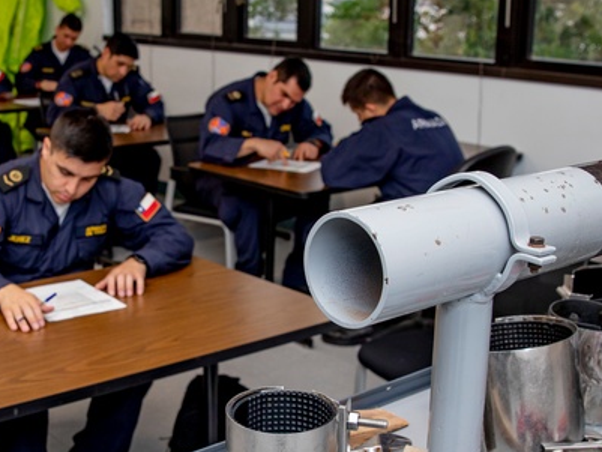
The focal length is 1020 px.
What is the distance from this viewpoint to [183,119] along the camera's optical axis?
523 cm

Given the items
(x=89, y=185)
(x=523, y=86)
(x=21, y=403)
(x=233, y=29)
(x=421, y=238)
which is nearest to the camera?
(x=421, y=238)

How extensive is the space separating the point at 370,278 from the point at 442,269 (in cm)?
9

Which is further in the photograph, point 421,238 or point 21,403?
point 21,403

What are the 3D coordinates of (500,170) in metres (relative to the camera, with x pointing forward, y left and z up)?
(4.13, -0.78, 0.22)

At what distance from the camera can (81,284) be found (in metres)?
2.64

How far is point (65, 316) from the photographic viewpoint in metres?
2.39

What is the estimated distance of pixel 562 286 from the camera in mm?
1762

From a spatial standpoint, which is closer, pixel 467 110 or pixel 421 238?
pixel 421 238

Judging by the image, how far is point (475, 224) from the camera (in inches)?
41.8

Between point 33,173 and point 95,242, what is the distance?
0.88 feet

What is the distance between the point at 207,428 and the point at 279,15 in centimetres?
382

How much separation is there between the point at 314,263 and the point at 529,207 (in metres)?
0.24

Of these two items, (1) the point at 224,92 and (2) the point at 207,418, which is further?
(1) the point at 224,92

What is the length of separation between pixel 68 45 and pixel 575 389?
5.85 meters

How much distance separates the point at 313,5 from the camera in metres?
5.86

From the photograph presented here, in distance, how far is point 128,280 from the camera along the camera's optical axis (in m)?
2.59

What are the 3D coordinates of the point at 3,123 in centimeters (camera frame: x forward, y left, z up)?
(656, 196, 67)

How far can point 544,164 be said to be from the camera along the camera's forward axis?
189 inches

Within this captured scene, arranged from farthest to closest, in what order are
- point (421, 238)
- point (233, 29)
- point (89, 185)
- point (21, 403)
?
point (233, 29)
point (89, 185)
point (21, 403)
point (421, 238)

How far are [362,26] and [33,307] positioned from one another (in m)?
3.68

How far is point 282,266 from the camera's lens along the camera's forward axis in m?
5.26

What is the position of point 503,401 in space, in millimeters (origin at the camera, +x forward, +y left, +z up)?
(1374, -267, -234)
